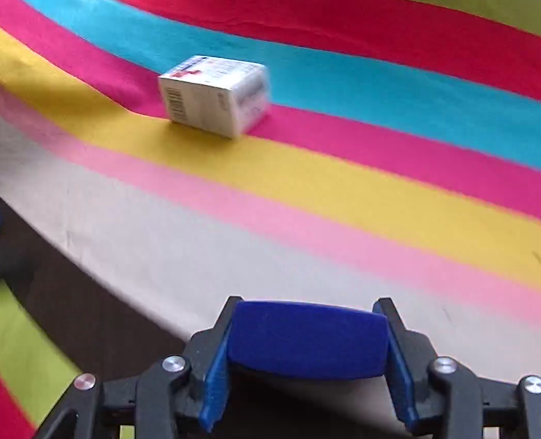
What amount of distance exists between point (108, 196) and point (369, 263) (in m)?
0.141

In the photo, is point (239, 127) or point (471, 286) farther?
point (239, 127)

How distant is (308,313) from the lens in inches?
3.36

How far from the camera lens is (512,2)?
15.8 cm

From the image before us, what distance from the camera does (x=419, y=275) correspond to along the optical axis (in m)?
0.115

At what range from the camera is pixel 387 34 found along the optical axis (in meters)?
0.224

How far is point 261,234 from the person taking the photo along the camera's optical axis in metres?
0.137

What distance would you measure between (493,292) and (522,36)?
233mm

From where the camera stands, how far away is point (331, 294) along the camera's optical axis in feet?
0.378

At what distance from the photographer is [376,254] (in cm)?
12.4

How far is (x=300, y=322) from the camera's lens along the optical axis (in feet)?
0.277

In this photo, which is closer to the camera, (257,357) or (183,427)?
(183,427)

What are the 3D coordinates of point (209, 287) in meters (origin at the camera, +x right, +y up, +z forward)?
(-0.024, -0.026, 0.122)

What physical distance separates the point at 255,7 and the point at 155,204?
22.8 cm

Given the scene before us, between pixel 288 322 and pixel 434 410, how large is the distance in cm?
4.6

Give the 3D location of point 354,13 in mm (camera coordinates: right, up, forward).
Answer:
(67, 182, 229)

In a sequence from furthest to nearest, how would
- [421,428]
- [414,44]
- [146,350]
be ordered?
[414,44]
[146,350]
[421,428]

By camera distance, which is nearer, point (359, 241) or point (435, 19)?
point (359, 241)

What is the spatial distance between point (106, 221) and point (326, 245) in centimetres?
11.2

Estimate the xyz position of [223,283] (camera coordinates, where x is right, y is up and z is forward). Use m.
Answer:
(-0.019, -0.025, 0.122)

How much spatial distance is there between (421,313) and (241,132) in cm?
14.0

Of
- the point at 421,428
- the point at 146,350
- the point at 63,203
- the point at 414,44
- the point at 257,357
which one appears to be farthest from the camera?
the point at 414,44

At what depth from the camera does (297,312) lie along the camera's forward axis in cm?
8.6
